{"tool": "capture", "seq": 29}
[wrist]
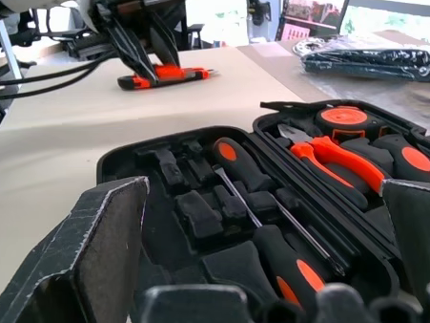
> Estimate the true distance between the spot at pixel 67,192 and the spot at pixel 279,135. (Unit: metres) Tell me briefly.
Approximately 0.208 m.
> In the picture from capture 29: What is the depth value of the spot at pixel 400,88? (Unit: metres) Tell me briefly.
About 0.514 m.
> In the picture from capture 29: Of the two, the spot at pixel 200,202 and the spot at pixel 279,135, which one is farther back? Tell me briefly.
The spot at pixel 279,135 is farther.
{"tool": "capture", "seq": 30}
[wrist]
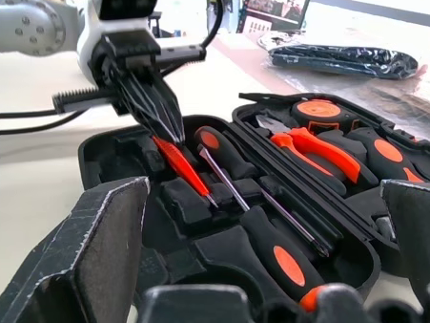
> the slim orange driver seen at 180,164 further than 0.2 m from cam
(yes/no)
yes
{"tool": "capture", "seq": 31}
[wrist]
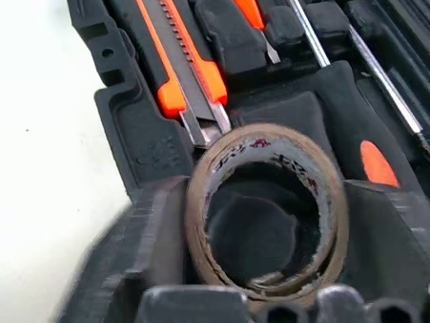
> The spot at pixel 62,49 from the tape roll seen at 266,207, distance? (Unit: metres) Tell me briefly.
Looks like 0.141 m.
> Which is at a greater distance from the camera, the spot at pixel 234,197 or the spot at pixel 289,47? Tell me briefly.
The spot at pixel 289,47 is further.
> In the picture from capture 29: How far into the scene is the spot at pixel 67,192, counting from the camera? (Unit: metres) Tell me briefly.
Its depth is about 0.350 m.
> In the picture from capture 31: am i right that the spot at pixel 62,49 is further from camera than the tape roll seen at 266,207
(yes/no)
yes
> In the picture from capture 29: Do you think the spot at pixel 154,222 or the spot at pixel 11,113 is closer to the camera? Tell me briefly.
The spot at pixel 154,222 is the nearer one.
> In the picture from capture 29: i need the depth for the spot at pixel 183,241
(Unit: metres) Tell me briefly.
The depth is 0.262 m.
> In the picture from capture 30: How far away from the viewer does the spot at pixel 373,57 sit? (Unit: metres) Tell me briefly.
Approximately 0.552 m.
